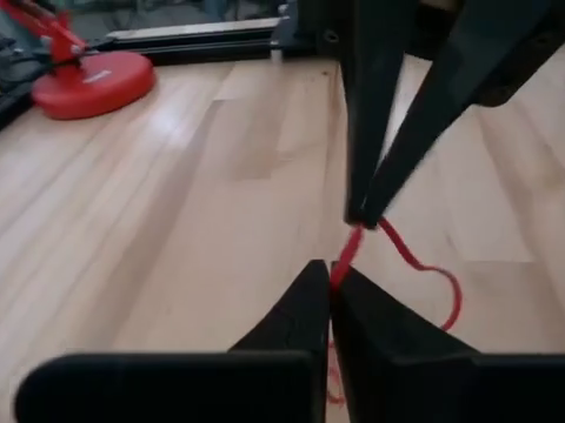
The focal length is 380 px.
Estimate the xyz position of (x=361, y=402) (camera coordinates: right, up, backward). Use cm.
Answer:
(1.5, -3.7, -7.2)

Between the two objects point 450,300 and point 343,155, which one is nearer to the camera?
point 450,300

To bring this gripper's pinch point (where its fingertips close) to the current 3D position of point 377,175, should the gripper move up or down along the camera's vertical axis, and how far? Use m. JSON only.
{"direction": "up", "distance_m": 0.029}

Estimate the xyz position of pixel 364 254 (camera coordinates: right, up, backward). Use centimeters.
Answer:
(5.4, -2.8, -24.9)

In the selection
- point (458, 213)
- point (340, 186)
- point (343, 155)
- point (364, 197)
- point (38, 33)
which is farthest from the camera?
point (38, 33)

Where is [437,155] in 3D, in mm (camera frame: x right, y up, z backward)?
(131, 47, -316)

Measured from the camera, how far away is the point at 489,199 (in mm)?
271

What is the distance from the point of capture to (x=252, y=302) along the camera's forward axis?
232 mm

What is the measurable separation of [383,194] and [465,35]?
47 millimetres

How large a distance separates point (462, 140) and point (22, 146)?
1.483 ft

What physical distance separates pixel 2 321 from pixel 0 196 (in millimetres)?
159

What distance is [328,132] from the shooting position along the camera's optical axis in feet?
1.198

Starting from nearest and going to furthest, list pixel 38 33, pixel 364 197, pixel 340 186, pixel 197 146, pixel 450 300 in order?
1. pixel 364 197
2. pixel 450 300
3. pixel 340 186
4. pixel 197 146
5. pixel 38 33

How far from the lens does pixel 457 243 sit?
244 millimetres

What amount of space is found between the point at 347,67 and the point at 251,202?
18.3cm

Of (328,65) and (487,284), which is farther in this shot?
(328,65)

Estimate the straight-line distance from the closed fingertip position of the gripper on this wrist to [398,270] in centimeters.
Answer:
14.0

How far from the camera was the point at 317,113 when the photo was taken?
395mm

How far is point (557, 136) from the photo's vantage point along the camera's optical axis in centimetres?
31.5

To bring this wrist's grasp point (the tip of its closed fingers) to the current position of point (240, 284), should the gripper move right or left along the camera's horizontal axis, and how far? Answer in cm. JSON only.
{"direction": "left", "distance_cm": 4.0}

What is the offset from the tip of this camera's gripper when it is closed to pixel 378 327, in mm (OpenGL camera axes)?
(3, 0, 42)

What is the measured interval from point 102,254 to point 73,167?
5.62 inches

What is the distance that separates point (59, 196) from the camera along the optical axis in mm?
344

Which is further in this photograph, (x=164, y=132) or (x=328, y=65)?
(x=328, y=65)

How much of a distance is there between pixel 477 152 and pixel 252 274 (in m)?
0.214

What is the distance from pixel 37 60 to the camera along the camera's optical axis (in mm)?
508

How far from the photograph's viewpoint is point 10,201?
347 mm
